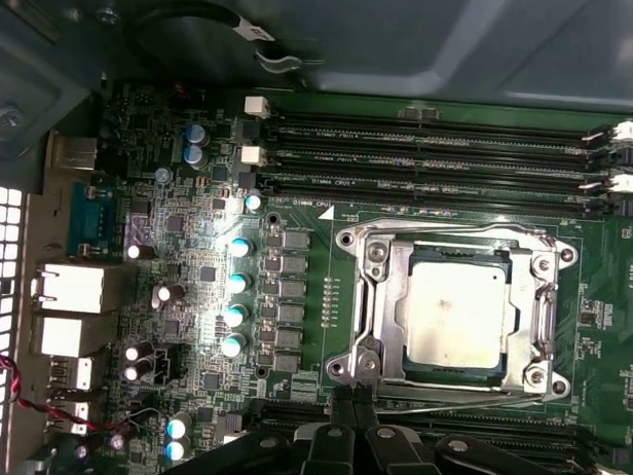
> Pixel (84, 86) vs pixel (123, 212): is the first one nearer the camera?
yes
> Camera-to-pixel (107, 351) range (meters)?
0.174
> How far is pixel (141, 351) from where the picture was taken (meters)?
0.167
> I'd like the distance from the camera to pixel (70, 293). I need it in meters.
0.148
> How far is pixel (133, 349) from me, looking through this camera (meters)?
0.165
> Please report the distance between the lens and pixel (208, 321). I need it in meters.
0.176
